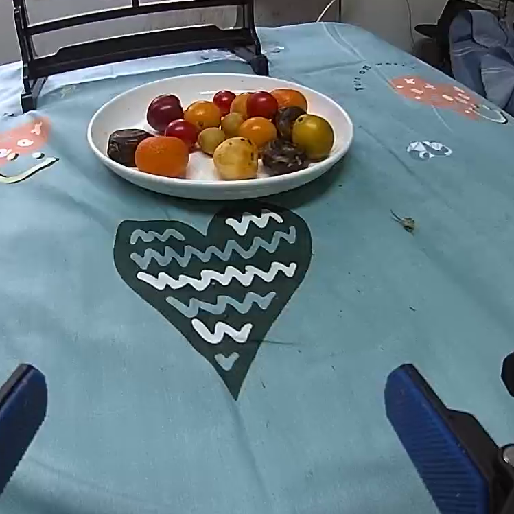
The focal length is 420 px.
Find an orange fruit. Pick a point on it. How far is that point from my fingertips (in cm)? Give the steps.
Where the fingertips would meet: at (213, 356), depth ≈ 13.1 cm
Orange fruit: at (162, 156), depth ≈ 33.5 cm
Ahead = object depth − fingertip depth = 33.5 − 13.1 = 20.4 cm
Right of the fingertips ≈ -4.1 cm
Down from the fingertips ≈ -10.7 cm
Distance = √(ahead² + right² + down²) = √(20.4² + (-4.1)² + (-10.7)²) = 23.4 cm
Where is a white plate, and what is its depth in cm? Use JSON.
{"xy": [128, 107], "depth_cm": 44.5}
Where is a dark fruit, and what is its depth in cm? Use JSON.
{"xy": [124, 141], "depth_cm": 36.1}
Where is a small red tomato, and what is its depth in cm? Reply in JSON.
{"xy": [181, 128], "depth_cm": 37.9}
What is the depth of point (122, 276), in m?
0.285
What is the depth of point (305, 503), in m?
0.168
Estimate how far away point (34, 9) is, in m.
0.991
